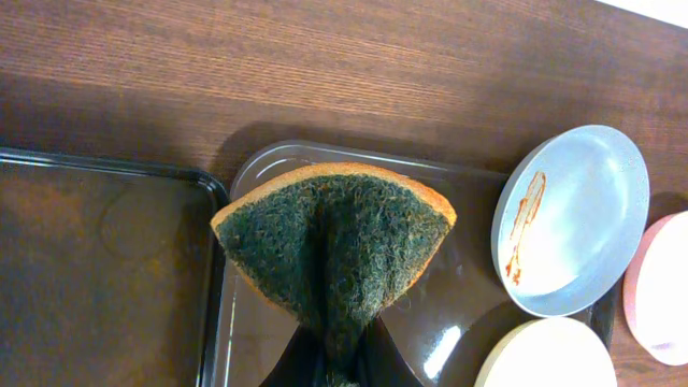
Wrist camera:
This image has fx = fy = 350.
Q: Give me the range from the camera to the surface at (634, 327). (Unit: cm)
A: 40.2 cm.
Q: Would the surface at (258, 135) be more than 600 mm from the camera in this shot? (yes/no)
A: no
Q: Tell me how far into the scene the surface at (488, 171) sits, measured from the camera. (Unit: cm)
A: The surface at (488, 171) sits about 32.0 cm away.
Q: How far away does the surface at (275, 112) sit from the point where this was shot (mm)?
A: Looks like 265 mm.
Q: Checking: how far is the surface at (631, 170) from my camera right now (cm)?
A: Roughly 34.5 cm.
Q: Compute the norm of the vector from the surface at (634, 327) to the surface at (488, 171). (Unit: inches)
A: 11.1 in
